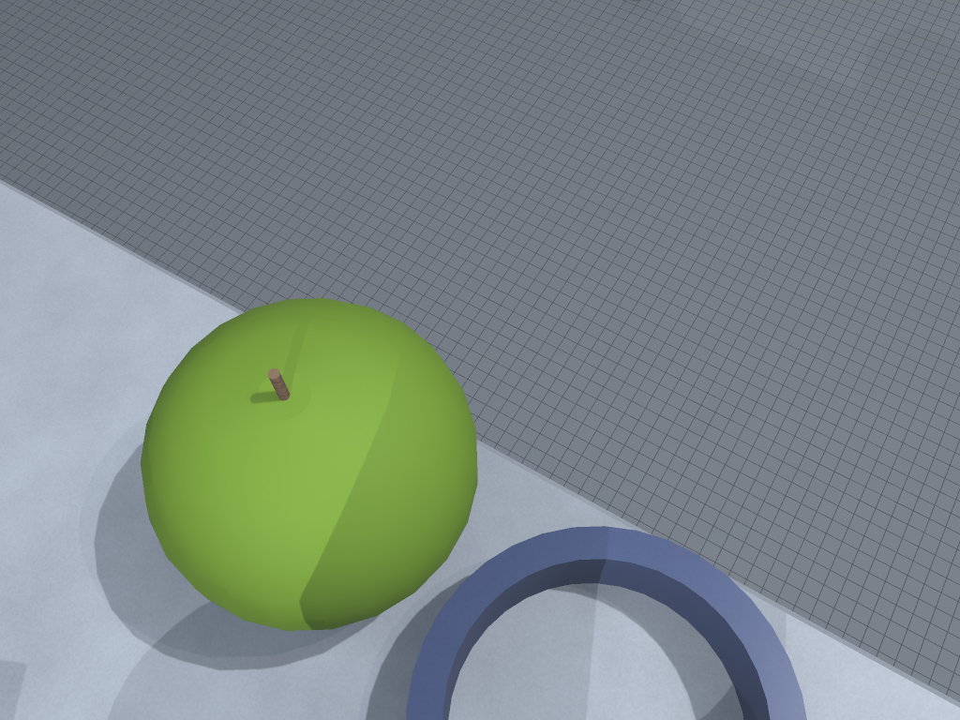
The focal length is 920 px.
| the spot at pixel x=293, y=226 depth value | 107.7 centimeters. |
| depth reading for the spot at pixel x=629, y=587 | 24.9 centimeters. |
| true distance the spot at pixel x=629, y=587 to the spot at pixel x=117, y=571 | 14.2 centimeters. |
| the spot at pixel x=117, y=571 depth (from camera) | 25.6 centimeters. |
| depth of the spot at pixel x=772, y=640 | 22.1 centimeters. |
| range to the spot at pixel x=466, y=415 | 22.0 centimeters. |
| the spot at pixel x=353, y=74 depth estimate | 118.9 centimeters. |
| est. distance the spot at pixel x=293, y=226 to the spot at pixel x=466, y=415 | 89.9 centimeters. |
